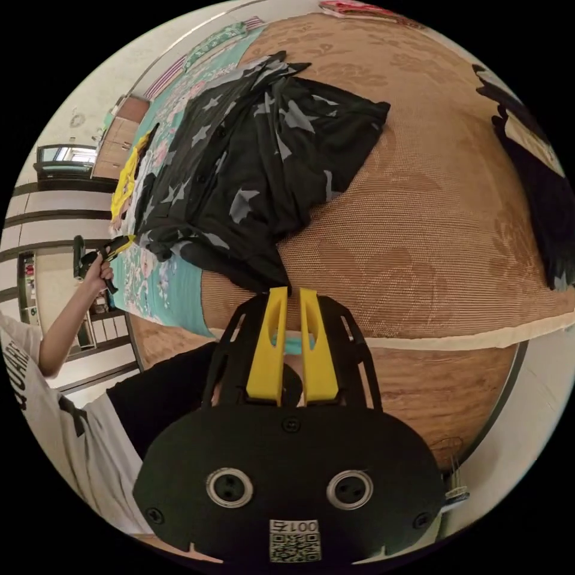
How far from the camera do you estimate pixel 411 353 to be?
0.62 m

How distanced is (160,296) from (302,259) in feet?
1.17

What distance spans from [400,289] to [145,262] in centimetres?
58.4

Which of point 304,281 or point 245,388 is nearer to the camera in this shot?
point 245,388

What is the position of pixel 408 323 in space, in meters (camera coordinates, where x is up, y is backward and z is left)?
(-0.033, -0.152, -0.129)

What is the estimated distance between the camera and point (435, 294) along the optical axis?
13.8 cm

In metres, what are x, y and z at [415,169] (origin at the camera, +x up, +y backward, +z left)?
(0.148, -0.135, -0.152)

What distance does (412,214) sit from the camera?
5.76 inches

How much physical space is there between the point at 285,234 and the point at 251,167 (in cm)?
11.5

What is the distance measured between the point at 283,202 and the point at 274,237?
0.04 meters

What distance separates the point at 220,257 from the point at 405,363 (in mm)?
859

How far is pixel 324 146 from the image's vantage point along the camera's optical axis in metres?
0.16

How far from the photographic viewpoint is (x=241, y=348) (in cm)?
7.6

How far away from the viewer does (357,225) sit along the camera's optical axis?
0.570 feet

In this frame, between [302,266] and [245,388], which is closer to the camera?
[245,388]

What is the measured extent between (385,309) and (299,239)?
0.418 ft

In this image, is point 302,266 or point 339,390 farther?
point 302,266

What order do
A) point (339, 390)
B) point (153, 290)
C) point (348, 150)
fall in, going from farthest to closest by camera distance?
point (153, 290), point (348, 150), point (339, 390)

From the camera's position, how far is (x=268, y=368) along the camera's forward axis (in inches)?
2.69

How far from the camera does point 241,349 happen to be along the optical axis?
0.249ft

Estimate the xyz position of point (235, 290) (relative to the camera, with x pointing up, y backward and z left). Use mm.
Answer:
(3, -223, 72)

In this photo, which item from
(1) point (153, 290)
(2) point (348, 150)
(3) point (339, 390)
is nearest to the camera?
(3) point (339, 390)

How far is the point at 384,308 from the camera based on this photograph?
0.16 meters
